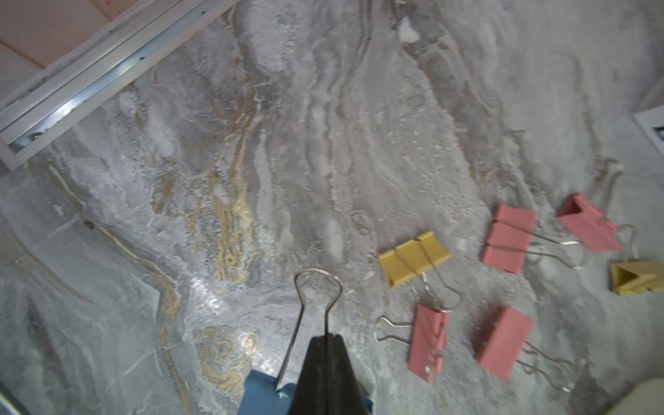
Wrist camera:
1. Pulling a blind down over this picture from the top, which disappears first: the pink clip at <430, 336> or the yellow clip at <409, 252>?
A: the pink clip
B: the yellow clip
B
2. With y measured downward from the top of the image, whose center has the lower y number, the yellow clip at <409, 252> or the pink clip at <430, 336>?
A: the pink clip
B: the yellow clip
B
